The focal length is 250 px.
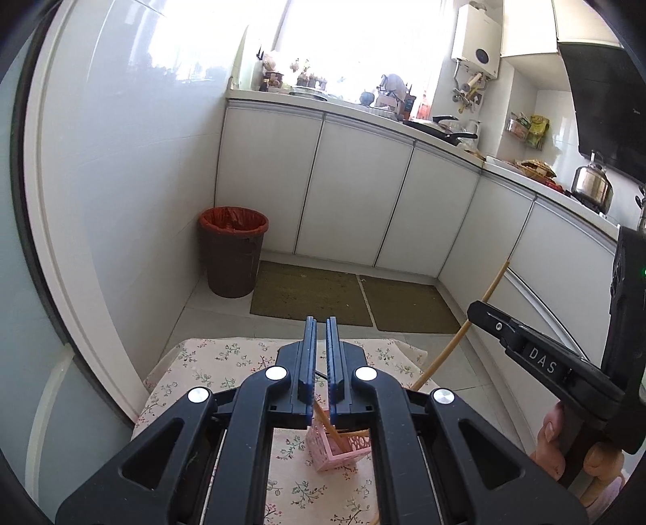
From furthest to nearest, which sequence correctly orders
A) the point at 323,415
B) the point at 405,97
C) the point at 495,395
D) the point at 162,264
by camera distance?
the point at 405,97, the point at 495,395, the point at 162,264, the point at 323,415

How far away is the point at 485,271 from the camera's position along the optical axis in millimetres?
940

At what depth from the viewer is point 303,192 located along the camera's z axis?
101.4cm

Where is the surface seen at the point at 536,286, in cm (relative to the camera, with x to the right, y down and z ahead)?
(76.7, 8.0, 64.5)

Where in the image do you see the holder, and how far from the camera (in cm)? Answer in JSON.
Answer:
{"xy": [336, 448], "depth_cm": 28.9}

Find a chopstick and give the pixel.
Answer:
(327,424)

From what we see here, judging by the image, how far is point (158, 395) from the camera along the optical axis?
0.999 feet

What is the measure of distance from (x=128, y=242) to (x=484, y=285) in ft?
4.108

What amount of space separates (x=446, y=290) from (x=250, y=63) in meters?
1.515

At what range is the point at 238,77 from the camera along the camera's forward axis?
735 millimetres

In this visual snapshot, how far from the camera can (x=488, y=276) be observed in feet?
3.007

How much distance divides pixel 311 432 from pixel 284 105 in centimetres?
100.8

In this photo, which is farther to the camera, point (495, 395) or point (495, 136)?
point (495, 136)

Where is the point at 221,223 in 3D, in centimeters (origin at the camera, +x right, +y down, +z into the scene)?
(-41.1, -16.5, 93.9)

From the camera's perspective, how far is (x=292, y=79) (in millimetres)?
1197

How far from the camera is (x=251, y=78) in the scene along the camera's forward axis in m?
0.914

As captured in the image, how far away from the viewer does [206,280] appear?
0.988m

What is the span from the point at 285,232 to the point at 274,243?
8.0 cm

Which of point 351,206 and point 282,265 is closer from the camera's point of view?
point 351,206
